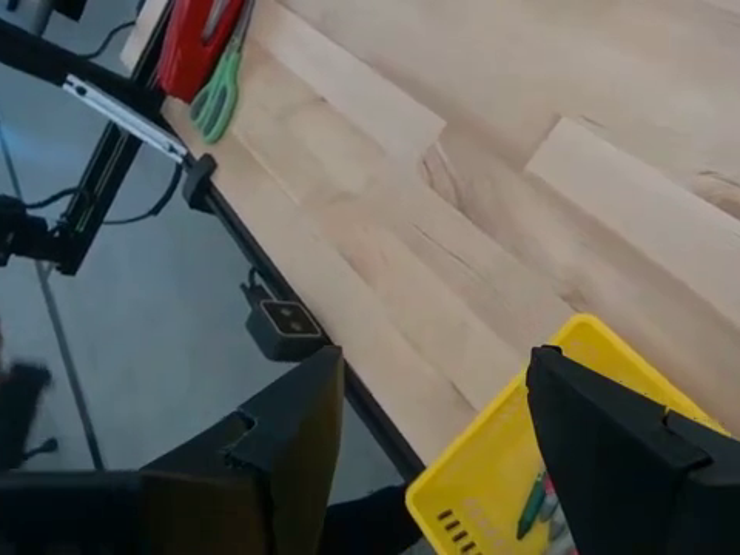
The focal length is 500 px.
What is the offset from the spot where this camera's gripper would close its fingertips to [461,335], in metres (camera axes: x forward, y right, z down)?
(0.238, 0.049, 0.021)

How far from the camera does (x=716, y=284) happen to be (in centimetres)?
25.7

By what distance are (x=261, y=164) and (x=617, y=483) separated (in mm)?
494

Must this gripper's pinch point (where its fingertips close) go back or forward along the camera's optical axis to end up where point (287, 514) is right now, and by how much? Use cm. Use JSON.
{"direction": "back", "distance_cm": 4.1}

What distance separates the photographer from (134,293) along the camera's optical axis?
7.716 ft

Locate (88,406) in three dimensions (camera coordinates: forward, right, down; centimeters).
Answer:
(246.7, -136.1, 62.5)

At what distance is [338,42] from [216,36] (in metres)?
0.19

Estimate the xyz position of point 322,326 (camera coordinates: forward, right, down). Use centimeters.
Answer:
(43.0, -4.0, 4.2)

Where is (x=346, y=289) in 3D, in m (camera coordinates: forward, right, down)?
(0.420, -0.020, 0.010)

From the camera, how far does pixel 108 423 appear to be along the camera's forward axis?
91.03 inches

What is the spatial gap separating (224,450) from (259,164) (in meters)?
0.49

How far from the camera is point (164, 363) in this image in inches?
82.68

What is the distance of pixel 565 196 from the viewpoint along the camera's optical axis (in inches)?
12.44

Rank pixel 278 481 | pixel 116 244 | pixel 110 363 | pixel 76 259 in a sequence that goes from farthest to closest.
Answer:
pixel 116 244 > pixel 110 363 > pixel 76 259 > pixel 278 481

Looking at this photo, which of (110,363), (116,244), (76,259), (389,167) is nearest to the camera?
(389,167)

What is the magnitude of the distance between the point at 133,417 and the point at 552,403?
2.42 m

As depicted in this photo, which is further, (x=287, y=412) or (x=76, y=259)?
(x=76, y=259)

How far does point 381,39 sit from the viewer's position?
0.44 m

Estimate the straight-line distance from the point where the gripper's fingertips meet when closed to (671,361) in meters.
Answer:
0.22

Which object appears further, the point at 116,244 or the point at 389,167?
the point at 116,244

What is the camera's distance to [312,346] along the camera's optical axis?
406 millimetres

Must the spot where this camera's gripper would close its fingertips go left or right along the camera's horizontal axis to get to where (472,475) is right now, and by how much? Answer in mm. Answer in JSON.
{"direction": "right", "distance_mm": 45}

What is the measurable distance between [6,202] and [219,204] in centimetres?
34.0

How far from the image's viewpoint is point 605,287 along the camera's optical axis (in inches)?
11.49

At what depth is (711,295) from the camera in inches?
10.13

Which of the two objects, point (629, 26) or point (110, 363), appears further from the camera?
point (110, 363)

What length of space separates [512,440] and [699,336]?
0.380 feet
